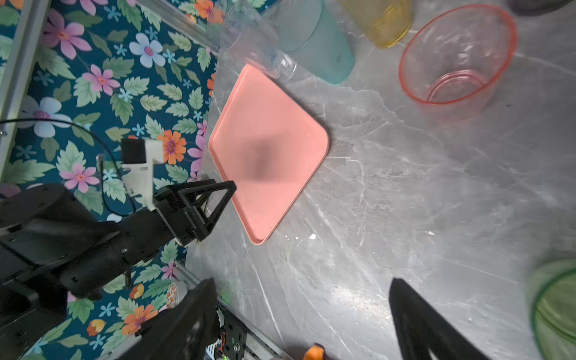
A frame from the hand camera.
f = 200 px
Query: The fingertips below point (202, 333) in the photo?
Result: No.
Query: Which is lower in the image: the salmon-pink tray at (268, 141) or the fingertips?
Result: The fingertips are lower in the image.
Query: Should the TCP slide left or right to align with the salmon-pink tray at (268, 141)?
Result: I'd say left.
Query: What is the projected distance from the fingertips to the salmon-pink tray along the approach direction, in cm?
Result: Around 38.0 cm to go.
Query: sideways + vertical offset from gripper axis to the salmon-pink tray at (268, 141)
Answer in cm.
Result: The gripper should go 6.6 cm left and 5.3 cm down.
